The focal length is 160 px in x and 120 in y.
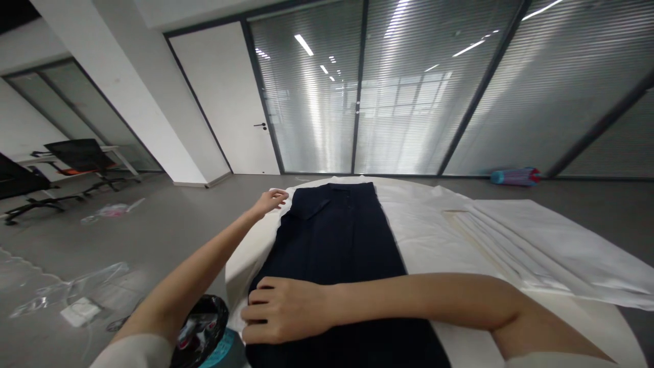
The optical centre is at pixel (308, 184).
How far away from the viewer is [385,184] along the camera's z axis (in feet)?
2.230

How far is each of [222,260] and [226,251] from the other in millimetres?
21

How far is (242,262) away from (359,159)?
3.758m

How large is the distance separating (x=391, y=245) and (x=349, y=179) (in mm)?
441

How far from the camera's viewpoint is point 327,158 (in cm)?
520.8

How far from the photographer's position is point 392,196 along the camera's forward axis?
0.608 m

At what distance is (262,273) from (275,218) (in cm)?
21.2

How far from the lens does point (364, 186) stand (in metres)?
0.674

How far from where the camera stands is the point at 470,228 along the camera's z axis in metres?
0.422

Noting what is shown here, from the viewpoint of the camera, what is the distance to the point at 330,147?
551.2 centimetres

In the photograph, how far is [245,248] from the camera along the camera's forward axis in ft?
1.406

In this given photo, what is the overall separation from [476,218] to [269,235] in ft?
1.806

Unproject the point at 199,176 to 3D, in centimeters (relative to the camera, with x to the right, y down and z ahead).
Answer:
(-162.9, -15.4, 242.0)

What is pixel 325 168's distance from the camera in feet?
16.995

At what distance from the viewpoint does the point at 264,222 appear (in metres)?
0.521

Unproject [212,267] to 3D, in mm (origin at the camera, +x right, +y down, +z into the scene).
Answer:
(-170, 197, 288)

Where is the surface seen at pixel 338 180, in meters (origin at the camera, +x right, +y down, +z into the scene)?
(0.143, -0.023, 0.769)
